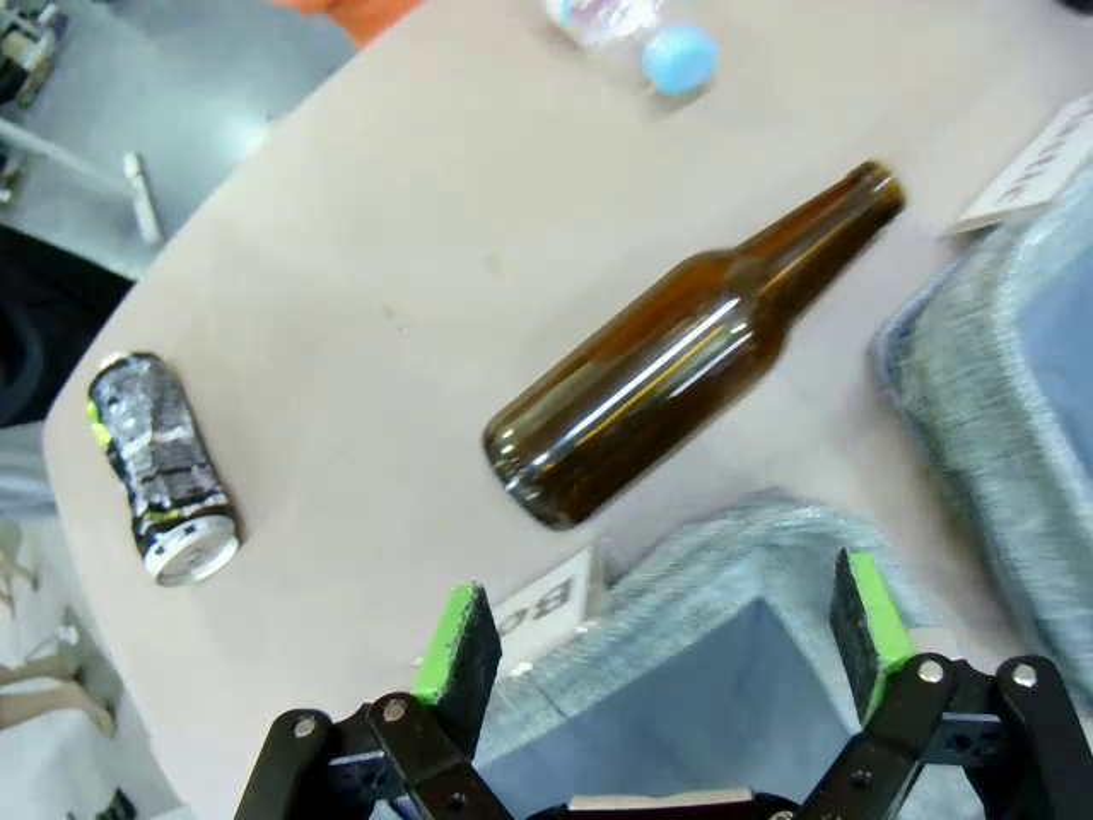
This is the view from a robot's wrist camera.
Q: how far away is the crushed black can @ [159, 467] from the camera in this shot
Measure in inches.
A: 11.2 in or so.
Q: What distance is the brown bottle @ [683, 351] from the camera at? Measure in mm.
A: That's 209 mm.
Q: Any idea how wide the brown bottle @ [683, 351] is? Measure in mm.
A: Around 51 mm across.
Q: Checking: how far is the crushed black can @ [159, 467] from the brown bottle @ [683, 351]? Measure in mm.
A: Roughly 268 mm.
